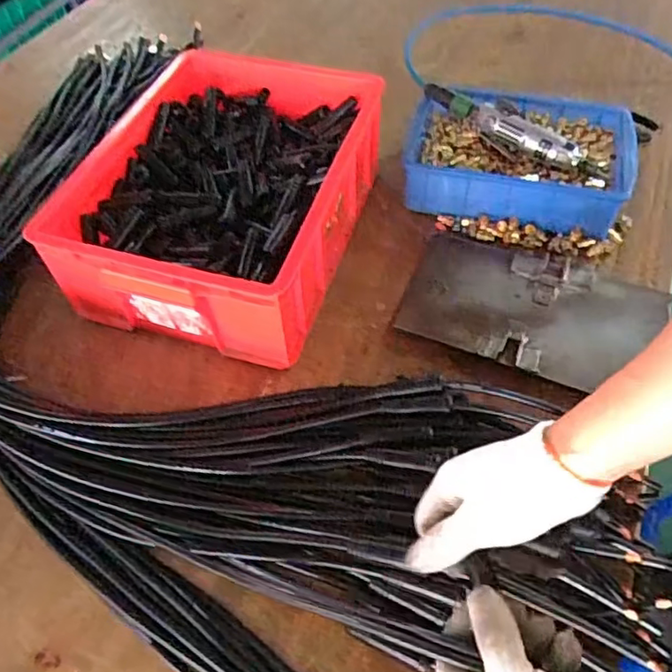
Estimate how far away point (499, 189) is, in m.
0.806
